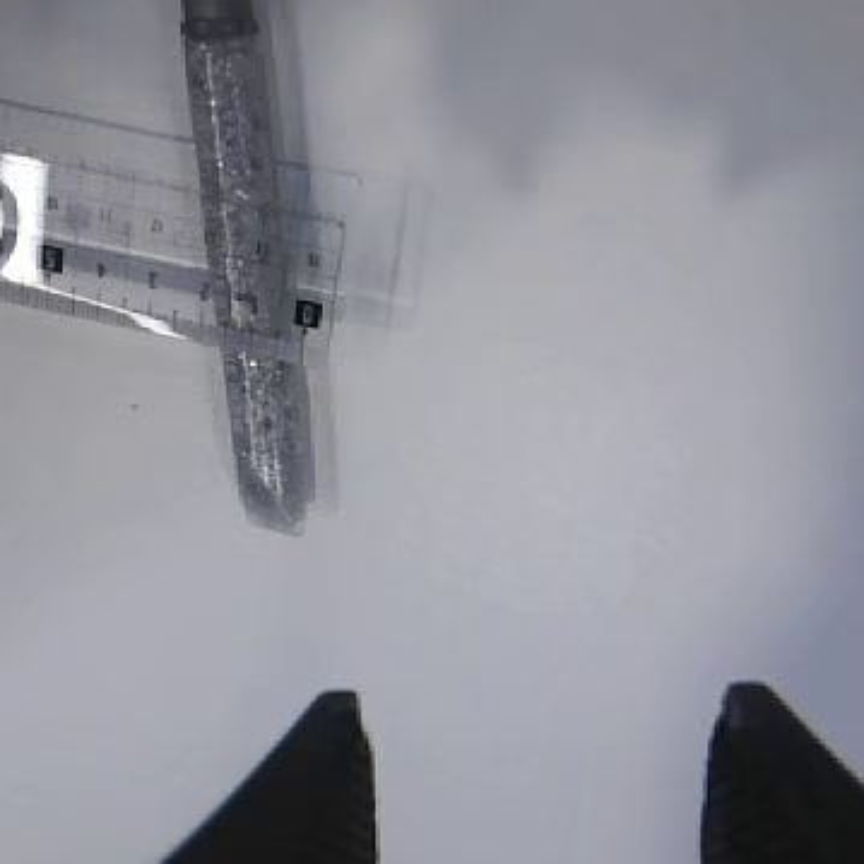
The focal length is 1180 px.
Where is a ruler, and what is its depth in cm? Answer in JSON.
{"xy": [39, 208], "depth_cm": 23.1}
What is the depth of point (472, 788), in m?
0.278
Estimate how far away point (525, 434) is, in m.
0.247
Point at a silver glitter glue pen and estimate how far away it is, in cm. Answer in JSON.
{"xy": [227, 68], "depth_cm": 21.5}
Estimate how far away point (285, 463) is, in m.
0.242
